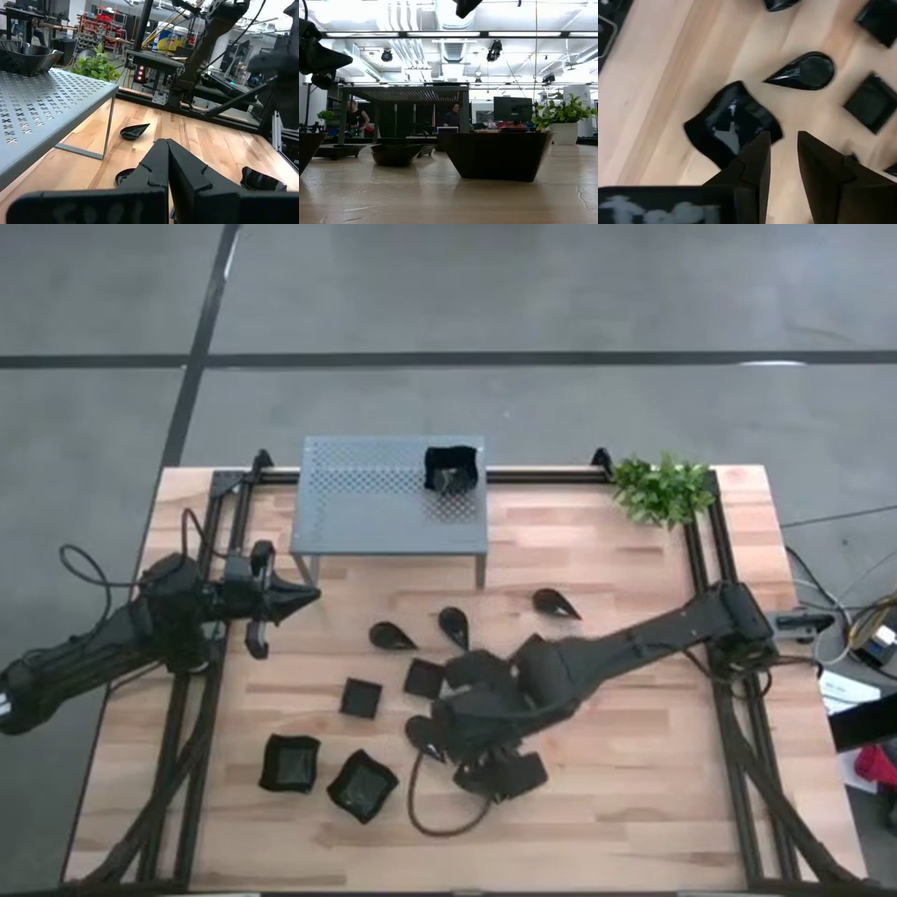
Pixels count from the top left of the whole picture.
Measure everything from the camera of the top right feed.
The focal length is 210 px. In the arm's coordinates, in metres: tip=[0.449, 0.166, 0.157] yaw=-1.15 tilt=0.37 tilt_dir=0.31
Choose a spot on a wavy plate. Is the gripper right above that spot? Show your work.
Wavy plate: at (732, 124)
Where the gripper would land: (772, 126)
Error right in the picture ≈ -0.045 m
Error up in the picture ≈ 0.003 m
Picture right, in the arm's axes = (cos(yaw), sin(yaw)) = (cos(-1.15), sin(-1.15)) = (0.408, -0.913)
Picture up, in the arm's axes = (-sin(yaw), cos(yaw)) = (0.913, 0.408)
Move = error right × picture right + error up × picture up = -0.045 × (0.408, -0.913) + 0.003 × (0.913, 0.408) = (-0.016, 0.042) m
Goal = tip + move = (0.449, 0.166) + (-0.016, 0.042) = (0.433, 0.208) m
Length of the move = √((-0.016)² + 0.042²) = 0.045 m
Lined up (within 0.02 m)? 0.045 ≥ 0.02, so no
